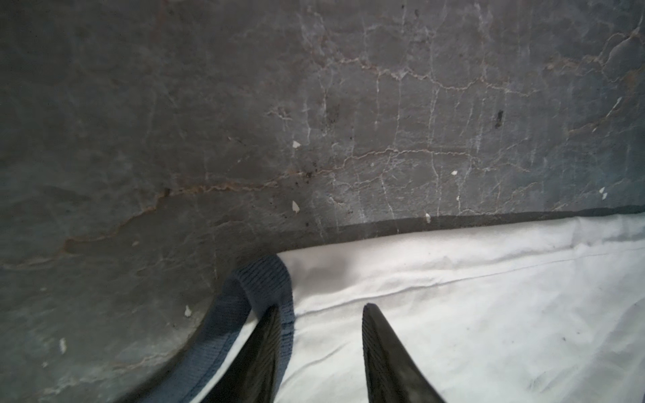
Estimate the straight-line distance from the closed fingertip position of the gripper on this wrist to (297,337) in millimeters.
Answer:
22

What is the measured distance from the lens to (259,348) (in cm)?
6.9

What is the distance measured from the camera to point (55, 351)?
0.259 feet

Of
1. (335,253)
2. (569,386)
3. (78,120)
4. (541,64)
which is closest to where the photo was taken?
(78,120)

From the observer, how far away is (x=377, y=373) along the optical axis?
76 millimetres

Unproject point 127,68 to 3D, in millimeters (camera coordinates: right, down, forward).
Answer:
(-61, -36, 71)

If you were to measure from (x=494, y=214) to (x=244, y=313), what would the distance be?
14.6 cm

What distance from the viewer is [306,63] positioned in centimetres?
8.7

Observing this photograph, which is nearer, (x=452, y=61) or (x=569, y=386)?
(x=452, y=61)

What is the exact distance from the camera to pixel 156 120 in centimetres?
7.6

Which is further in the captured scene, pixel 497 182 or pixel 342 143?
pixel 497 182

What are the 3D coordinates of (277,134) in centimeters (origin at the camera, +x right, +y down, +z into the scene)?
(-1.7, -2.1, 8.9)

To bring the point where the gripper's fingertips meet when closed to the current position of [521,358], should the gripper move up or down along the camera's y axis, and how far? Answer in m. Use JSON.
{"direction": "down", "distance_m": 0.062}

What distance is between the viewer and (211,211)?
8.6 cm

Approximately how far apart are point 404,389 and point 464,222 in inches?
3.91

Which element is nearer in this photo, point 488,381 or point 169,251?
point 169,251

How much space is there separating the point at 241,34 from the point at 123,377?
12.9 centimetres

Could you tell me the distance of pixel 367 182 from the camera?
105 mm

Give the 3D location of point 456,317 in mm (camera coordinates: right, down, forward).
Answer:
(80, 70, 135)

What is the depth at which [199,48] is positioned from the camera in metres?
0.08

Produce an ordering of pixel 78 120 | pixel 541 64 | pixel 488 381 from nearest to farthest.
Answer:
pixel 78 120 < pixel 541 64 < pixel 488 381

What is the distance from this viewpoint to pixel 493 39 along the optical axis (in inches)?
4.42

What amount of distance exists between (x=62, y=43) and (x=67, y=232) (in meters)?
0.05

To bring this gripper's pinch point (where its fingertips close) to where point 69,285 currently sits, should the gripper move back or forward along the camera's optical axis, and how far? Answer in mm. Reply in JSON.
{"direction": "back", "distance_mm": 18}

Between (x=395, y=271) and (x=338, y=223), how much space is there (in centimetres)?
4.1

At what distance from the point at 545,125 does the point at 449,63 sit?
82 mm

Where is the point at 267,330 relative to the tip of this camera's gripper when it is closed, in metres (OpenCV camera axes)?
(-0.018, -0.007, -0.017)
